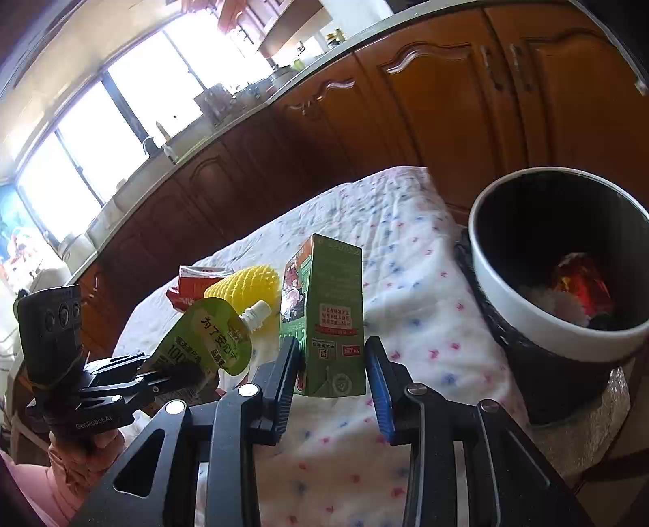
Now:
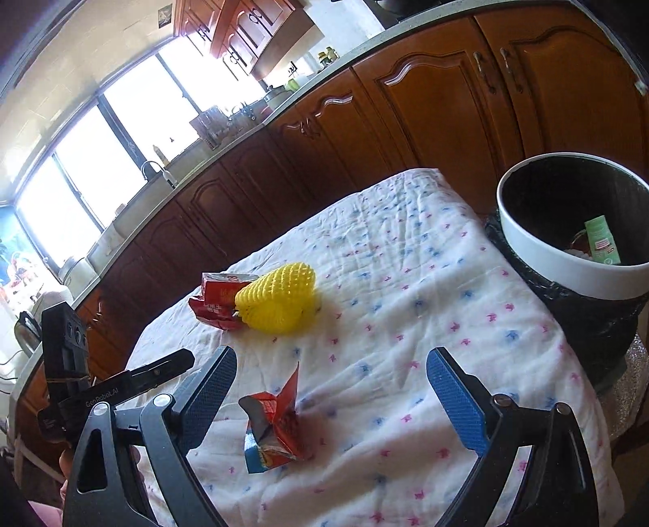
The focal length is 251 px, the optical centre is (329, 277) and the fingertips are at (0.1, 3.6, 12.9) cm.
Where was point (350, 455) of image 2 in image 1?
[276, 460]
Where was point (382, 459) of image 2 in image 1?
[300, 471]
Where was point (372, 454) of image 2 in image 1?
[292, 464]
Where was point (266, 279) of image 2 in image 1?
[230, 281]
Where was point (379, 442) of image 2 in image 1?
[300, 455]
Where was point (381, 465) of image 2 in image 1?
[300, 476]
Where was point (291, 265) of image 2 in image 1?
[256, 268]
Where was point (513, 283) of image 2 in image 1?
[466, 319]
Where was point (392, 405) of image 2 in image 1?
[320, 422]
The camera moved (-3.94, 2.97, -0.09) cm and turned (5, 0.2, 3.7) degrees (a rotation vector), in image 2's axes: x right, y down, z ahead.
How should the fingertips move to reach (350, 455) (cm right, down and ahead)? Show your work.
In image 1: (276, 460)
Lens distortion: too large to triangulate
Estimated depth ≈ 11.9 cm
Right of the camera ≈ 1.2 cm
Down from the camera ≈ 10.4 cm
From the fingertips = (right, down, depth) − fingertips = (1.2, 10.4, 11.9) − (0.1, 3.6, 12.9) = (1.1, 6.8, -1.0) cm
Is that point where the fingertips would close? no
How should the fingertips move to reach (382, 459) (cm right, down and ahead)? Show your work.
In image 1: (300, 471)
Lens distortion: too large to triangulate
Estimated depth ≈ 11.1 cm
Right of the camera ≈ 3.0 cm
Down from the camera ≈ 10.2 cm
From the fingertips = (right, down, depth) − fingertips = (3.0, 10.2, 11.1) − (0.1, 3.6, 12.9) = (2.9, 6.6, -1.8) cm
Is that point where the fingertips would close? no
